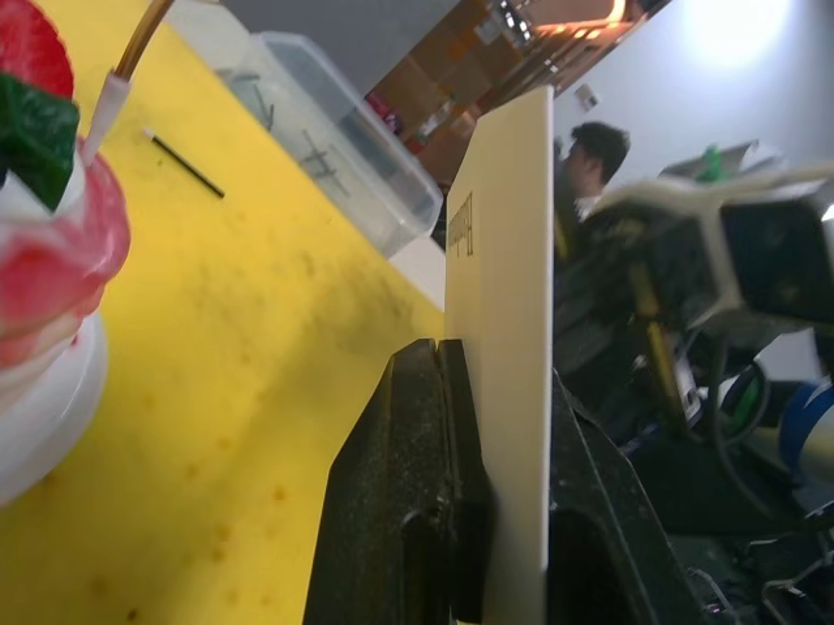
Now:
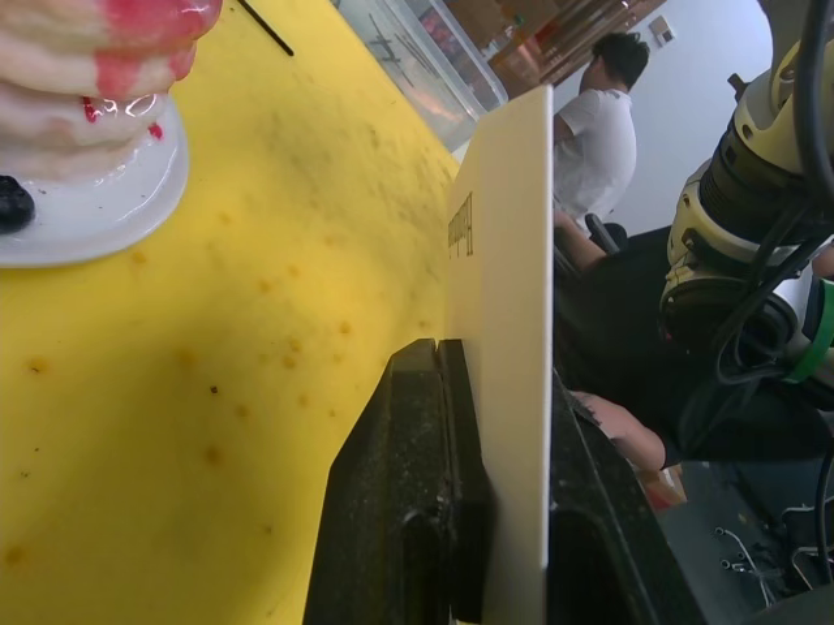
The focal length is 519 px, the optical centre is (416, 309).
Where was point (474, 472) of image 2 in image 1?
on the gripper
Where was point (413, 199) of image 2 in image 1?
[350, 322]
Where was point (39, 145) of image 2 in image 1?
out of view
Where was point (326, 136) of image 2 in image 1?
[258, 276]
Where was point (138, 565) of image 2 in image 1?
out of view
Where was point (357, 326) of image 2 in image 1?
[291, 487]
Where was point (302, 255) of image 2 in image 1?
[232, 422]
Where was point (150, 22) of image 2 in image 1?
[51, 299]
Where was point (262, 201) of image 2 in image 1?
[189, 371]
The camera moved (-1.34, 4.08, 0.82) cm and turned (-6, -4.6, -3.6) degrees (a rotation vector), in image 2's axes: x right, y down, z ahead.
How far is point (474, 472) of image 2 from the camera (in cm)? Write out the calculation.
Same point in image 1: it moves with the camera, so can't triangulate
Estimated depth ≈ 6.1 cm
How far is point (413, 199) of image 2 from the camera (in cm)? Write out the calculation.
Same point in image 1: (350, 322)
Lens distortion: small
Corrected for the turn = (350, 322) rotated by (6, 4.6, 3.6) degrees = (393, 265)
Parallax in y = 265 − 199 = 66 px
Pixels from centre = 265 − 309 = -44 px
Depth = (focal length × move down − pixels from centre × move ahead) / parallax = (519 × 4.08 − (-44) × 0.82) / 66 = (2117.52 − (-36.08)) / 66 = 2153.6 / 66 = 32.6 cm
